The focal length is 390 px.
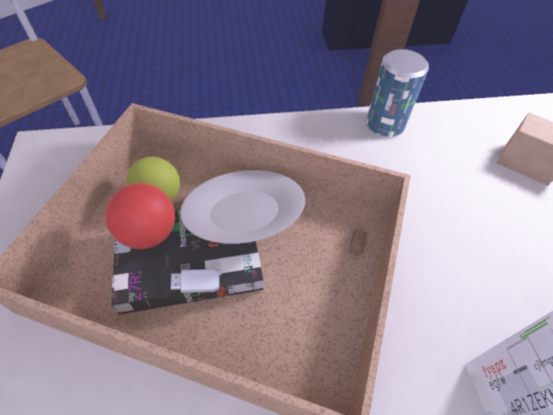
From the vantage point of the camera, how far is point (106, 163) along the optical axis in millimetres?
530

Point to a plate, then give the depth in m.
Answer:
(243, 207), 0.498 m

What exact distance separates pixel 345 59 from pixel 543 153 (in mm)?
2009

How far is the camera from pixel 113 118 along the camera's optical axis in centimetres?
202.0

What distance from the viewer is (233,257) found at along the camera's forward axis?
0.467m

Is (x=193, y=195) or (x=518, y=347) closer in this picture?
(x=518, y=347)

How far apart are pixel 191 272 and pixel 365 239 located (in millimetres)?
226

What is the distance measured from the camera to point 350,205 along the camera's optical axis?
1.810 feet

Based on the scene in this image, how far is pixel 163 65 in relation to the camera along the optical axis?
2.302 metres

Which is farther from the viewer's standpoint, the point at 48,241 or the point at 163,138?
the point at 163,138

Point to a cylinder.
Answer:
[358, 242]

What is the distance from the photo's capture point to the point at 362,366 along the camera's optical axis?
1.307 ft

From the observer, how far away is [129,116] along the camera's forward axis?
54.9 cm

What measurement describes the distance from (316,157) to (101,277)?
31.1cm

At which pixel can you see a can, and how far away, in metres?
(396,92), 0.564 metres

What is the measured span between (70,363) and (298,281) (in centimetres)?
26.9

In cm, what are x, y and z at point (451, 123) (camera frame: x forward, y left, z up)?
(66.3, -29.9, 14.4)

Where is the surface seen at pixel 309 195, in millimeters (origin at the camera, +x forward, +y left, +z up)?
(560, -48, 17)

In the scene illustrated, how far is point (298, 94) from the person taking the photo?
7.132 feet

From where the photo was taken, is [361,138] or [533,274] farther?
[361,138]

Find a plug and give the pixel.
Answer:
[195, 281]
